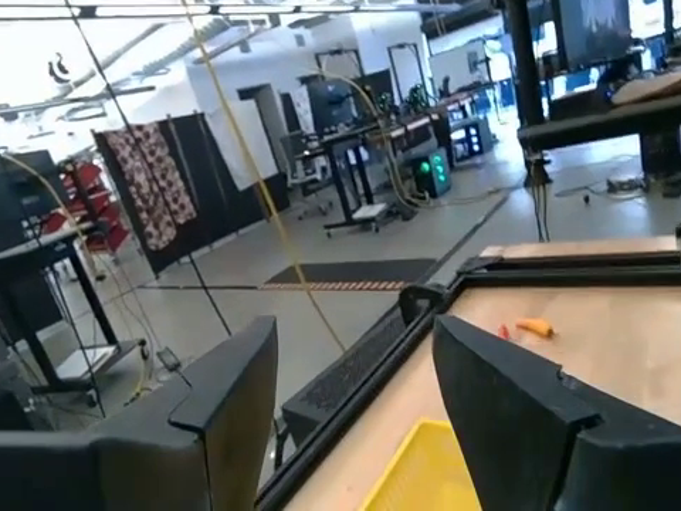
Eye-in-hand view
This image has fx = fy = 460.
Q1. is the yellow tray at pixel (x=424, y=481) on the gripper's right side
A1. Yes.

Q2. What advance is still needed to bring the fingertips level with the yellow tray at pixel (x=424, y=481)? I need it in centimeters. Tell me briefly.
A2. That'd be 18.7 cm.

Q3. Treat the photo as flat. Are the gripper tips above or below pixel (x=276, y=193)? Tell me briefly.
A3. In the photo, the gripper tips are below pixel (x=276, y=193).

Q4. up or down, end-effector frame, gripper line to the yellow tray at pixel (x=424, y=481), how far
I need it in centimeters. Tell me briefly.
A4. 23.6 cm down in the wrist view.

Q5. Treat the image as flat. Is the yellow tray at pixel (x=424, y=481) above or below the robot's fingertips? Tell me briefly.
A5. The yellow tray at pixel (x=424, y=481) appears below the robot's fingertips in the image.

